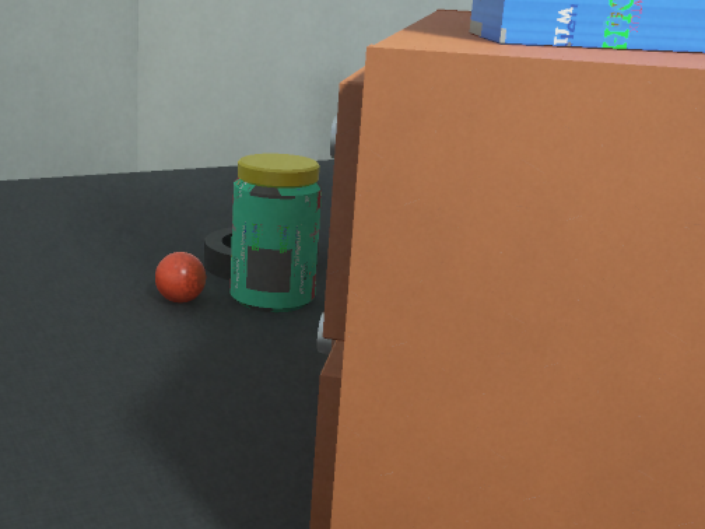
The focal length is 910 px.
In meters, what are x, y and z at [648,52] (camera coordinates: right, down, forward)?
(0.116, -0.083, 0.368)

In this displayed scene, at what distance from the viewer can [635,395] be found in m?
0.339

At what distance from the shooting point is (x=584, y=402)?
34.3 cm

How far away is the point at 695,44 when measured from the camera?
372 mm

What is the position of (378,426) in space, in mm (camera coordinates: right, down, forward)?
(10, 63, 359)

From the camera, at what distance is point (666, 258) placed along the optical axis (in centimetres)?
32.2

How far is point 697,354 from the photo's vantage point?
331 millimetres

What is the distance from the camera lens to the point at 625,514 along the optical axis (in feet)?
1.160

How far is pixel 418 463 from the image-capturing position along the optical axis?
36.1 centimetres

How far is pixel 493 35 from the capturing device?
37.5 centimetres

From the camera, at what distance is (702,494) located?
1.136ft

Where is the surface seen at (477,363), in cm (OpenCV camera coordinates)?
(4.6, 3.7, 34.5)

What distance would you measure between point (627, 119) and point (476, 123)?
4.9 cm
